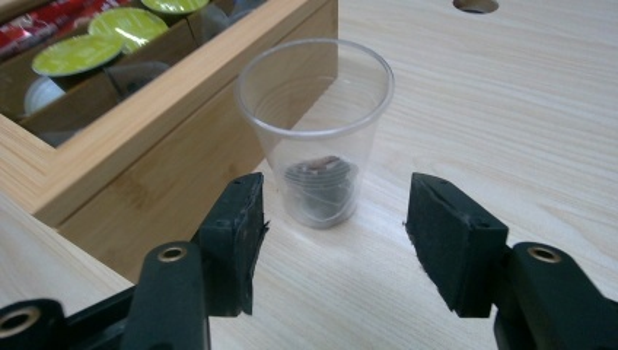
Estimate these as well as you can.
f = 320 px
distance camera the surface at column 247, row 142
21.2 centimeters.
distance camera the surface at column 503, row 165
22.1 centimeters.
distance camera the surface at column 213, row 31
22.2 centimeters.
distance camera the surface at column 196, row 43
23.9 centimeters.
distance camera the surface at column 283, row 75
16.8 centimeters.
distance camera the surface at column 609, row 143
22.7 centimeters.
